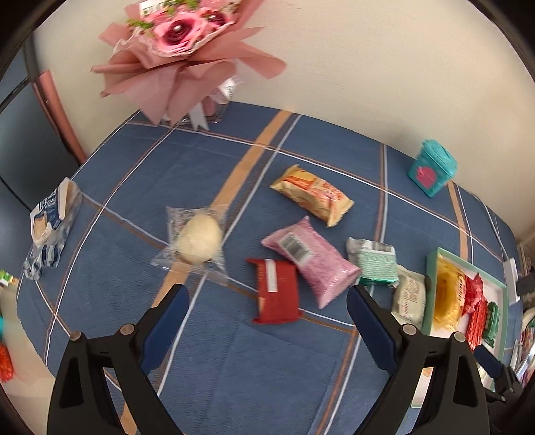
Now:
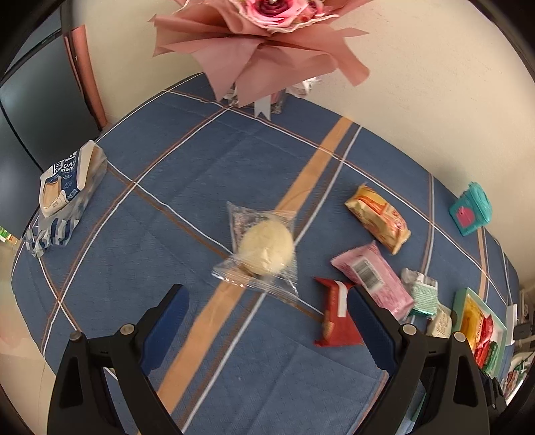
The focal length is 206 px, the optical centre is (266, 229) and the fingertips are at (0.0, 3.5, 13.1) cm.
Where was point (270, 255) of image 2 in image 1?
[194, 242]
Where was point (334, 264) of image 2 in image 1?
[264, 244]
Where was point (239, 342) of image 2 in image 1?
[186, 324]
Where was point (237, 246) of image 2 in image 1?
[173, 240]
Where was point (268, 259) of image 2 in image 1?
[195, 247]
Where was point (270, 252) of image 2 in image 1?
[194, 240]
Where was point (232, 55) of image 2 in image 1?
[157, 84]
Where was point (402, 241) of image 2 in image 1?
[341, 212]
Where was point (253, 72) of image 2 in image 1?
[179, 93]
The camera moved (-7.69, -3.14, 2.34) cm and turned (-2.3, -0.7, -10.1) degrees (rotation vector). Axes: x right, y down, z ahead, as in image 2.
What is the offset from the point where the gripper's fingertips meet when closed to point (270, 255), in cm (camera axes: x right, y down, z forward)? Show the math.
In image 1: (194, 242)
Lens distortion: small
Corrected for the turn = (194, 242) rotated by (2.3, 0.7, 10.1) degrees = (196, 221)
Disparity in x = 196 − 270 = -74 px
Pixels from centre = 196 − 266 = -70 px
Depth = (focal length × move right − pixels from centre × move ahead) / disparity = (206 × (-7.69) − (-70) × 2.34) / (-74) = (-1584.14 − (-163.8)) / (-74) = -1420.34 / (-74) = 19.2 cm
Right of the camera = (x − centre x) × depth / focal length = (270 − 266) × 19.2 / 206 = 0.4 cm
Down from the camera = (y − centre y) × depth / focal length = (255 − 229) × 19.2 / 206 = 2.4 cm
From the fingertips = (right, down, depth) − fingertips = (0.4, 2.4, 19.2) − (0.0, 3.5, 13.1) = (0.4, -1.1, 6.1) cm
Would closing now pinch that exact spot? no
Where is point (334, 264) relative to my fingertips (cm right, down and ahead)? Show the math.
In image 1: (264, 244)
Lens distortion: small
Corrected for the turn = (264, 244) rotated by (2.3, 0.7, 10.1) degrees = (265, 235)
Disparity in x = 265 − 334 = -69 px
Pixels from centre = 265 − 266 = -1 px
Depth = (focal length × move right − pixels from centre × move ahead) / disparity = (206 × (-7.69) − (-1) × 2.34) / (-69) = (-1584.14 − (-2.34)) / (-69) = -1581.8 / (-69) = 22.9 cm
Right of the camera ≈ 7.9 cm
Down from the camera ≈ 4.0 cm
From the fingertips = (right, down, depth) − fingertips = (7.9, 4.0, 22.9) − (0.0, 3.5, 13.1) = (7.9, 0.5, 9.8) cm
Would closing now pinch that exact spot? no
